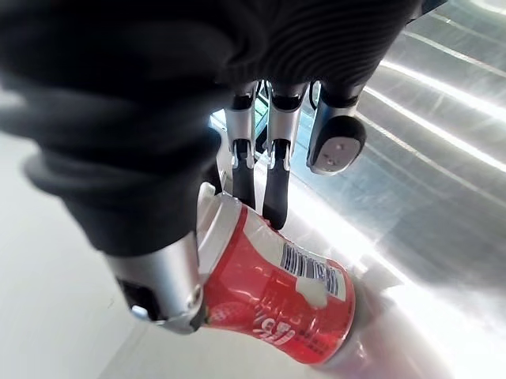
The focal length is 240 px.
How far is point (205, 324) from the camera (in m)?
0.101
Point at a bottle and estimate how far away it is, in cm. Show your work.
Location: (271, 291)
Endpoints: (237, 330), (285, 239)
Span in the image = √((285 - 237)² + (330 - 239)²) = 103 px
True span ≈ 4.8 cm
Distance from the camera = focal length × true span / span in the image = 240 × 4.8 / 103 = 11.2 cm
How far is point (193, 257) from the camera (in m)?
0.077
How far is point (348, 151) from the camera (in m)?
0.114
